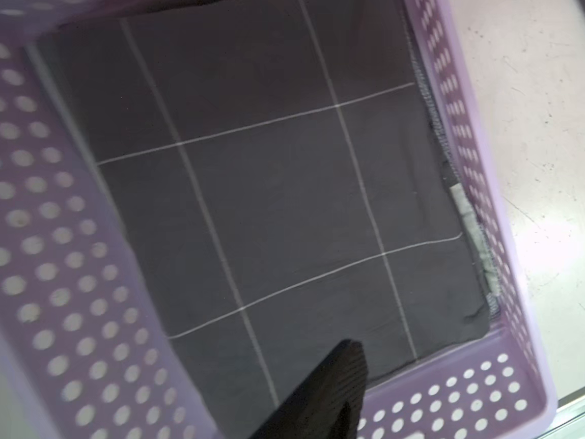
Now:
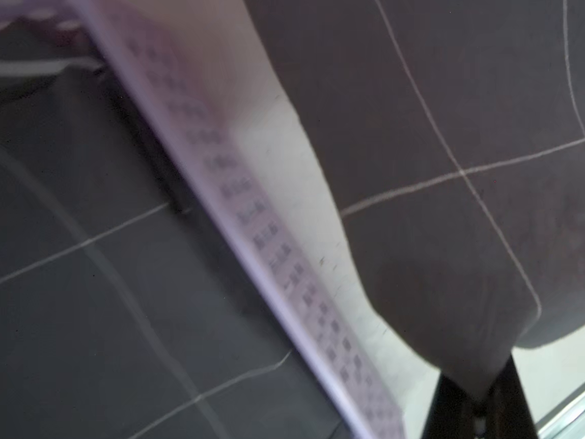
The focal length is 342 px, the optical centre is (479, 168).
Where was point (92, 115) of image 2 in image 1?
[371, 3]
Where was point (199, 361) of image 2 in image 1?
[396, 220]
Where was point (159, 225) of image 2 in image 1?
[397, 101]
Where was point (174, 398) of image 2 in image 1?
[373, 245]
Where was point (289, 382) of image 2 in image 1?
[454, 258]
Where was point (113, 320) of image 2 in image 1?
[347, 168]
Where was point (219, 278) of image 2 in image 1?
[425, 156]
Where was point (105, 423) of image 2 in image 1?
[322, 252]
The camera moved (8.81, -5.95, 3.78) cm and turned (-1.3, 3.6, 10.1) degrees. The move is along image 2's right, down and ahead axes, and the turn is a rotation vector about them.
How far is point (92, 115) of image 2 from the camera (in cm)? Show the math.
Match in image 1: (371, 3)
Lens distortion: small, but non-square pixels can throw off triangulation
Estimated depth ≈ 15.9 cm
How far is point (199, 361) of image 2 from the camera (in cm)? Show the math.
Match in image 1: (396, 220)
Lens distortion: small, but non-square pixels can throw off triangulation
Estimated depth ≈ 18.2 cm
